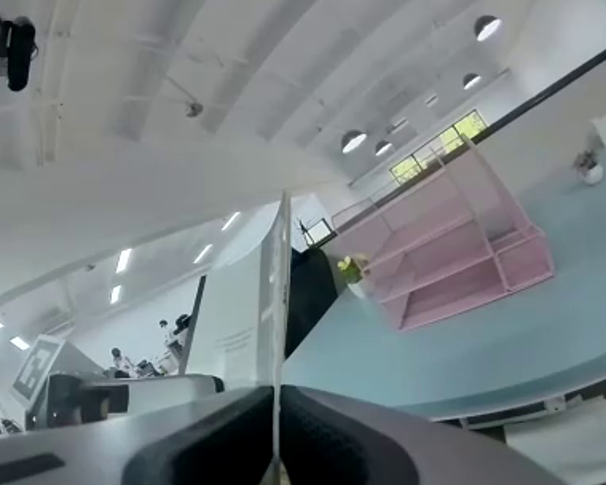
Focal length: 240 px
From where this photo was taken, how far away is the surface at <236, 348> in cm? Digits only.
14.0
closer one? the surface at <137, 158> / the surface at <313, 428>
surface at <313, 428>
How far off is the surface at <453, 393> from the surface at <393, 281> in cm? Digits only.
27.3
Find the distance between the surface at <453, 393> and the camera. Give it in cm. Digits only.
24.8
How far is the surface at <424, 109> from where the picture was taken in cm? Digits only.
525.7
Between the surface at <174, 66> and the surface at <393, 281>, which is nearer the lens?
surface at <393, 281>
